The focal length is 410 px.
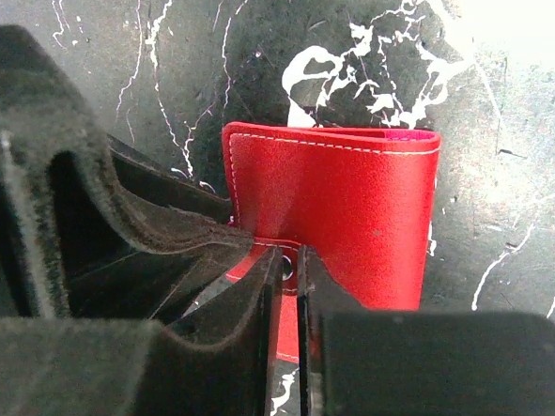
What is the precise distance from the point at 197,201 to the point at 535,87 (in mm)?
117

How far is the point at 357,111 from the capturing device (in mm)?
141

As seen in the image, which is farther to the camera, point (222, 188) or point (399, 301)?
point (222, 188)

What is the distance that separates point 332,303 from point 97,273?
52 millimetres

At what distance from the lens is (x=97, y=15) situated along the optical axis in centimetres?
15.3

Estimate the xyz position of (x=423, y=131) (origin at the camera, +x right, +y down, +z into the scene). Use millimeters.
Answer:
(49, -26, 133)

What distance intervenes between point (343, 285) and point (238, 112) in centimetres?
7.6

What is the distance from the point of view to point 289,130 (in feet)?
0.45

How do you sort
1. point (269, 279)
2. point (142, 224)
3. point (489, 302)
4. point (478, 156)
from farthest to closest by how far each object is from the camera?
point (489, 302), point (478, 156), point (269, 279), point (142, 224)

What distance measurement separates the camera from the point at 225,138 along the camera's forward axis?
147mm

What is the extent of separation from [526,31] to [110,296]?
138 mm

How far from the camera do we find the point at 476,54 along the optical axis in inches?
4.81

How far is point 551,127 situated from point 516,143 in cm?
1.1

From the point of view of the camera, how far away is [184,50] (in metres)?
0.15

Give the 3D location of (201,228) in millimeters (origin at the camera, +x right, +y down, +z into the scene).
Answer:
(-20, 6, 112)

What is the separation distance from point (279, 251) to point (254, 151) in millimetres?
36

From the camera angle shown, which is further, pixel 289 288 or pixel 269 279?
pixel 289 288

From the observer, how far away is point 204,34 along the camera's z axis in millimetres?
145

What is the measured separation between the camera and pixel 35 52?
0.05 meters

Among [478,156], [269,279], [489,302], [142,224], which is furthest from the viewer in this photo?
[489,302]

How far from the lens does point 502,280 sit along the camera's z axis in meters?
0.15

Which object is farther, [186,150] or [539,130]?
[186,150]

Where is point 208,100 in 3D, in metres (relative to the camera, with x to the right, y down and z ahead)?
(-0.026, -0.041, 0.156)
